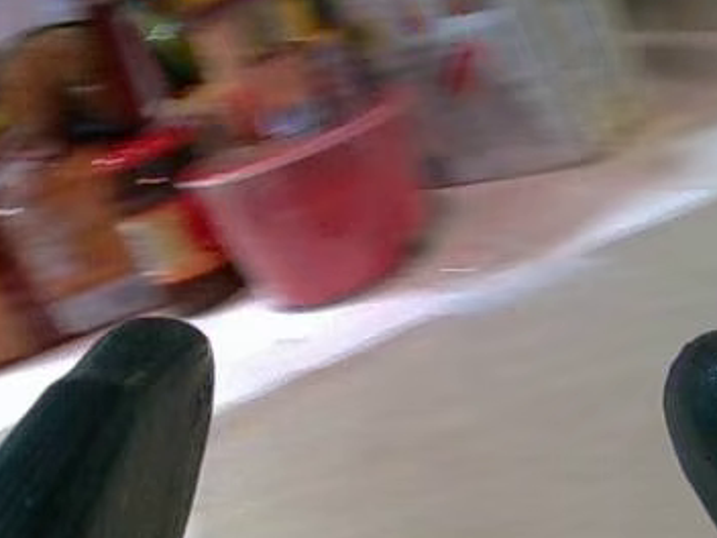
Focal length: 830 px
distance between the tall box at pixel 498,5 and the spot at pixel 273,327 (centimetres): 21
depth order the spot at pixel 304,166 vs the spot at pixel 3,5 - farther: spot at pixel 3,5
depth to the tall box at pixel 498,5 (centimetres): 45
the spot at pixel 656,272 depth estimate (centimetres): 32
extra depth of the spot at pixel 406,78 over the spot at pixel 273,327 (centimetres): 8
